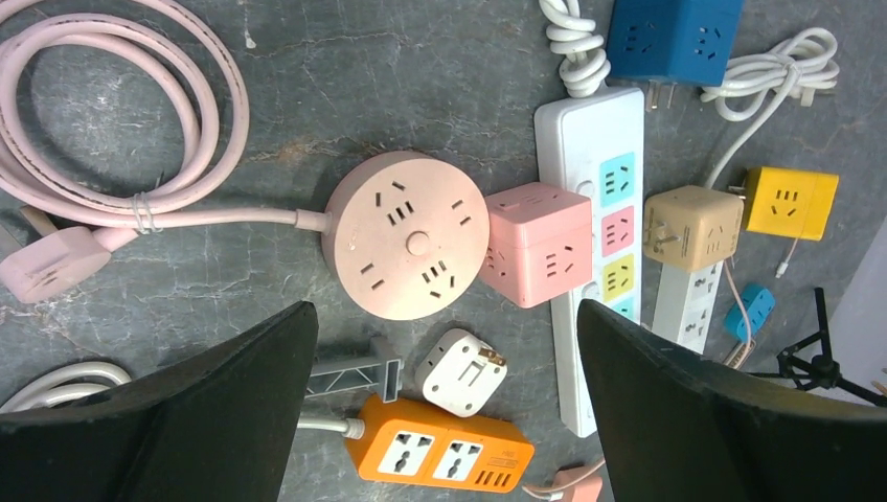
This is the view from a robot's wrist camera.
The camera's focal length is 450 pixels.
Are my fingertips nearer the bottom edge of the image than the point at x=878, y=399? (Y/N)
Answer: N
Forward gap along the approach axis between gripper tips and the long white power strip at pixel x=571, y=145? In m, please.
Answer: 0.162 m
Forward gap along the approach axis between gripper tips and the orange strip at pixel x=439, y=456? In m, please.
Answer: 0.015 m
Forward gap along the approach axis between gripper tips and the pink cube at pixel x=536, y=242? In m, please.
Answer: 0.096 m
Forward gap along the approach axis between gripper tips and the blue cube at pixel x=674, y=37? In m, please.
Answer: 0.196 m
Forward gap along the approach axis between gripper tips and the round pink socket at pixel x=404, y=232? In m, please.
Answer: 0.095 m
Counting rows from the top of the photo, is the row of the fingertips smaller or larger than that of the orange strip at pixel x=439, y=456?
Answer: smaller
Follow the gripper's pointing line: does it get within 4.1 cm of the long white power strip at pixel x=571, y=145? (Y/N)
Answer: N
